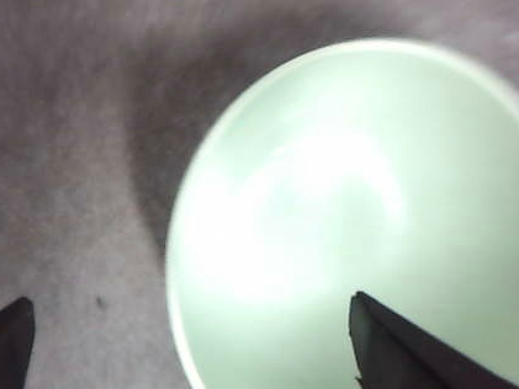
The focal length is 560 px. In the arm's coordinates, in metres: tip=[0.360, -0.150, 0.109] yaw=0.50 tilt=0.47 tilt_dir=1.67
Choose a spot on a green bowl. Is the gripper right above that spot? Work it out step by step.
Green bowl: pixel (380, 166)
Spot straight below the gripper: (174, 291)
Error right in the picture ≈ 0.084 m
Error up in the picture ≈ 0.039 m
Picture right, in the arm's axes = (cos(yaw), sin(yaw)) = (cos(0.50), sin(0.50)) = (0.878, 0.479)
Picture up, in the arm's axes = (-sin(yaw), cos(yaw)) = (-0.479, 0.878)
Move = error right * picture right + error up * picture up = 0.084 * (0.878, 0.479) + 0.039 * (-0.479, 0.878) = (0.055, 0.074) m
New position = tip + move = (0.360, -0.150) + (0.055, 0.074) = (0.415, -0.076) m
Length of the move = sqrt(0.055^2 + 0.074^2) = 0.092 m
Lined up (within 0.02 m)? 0.092 >= 0.02, so no
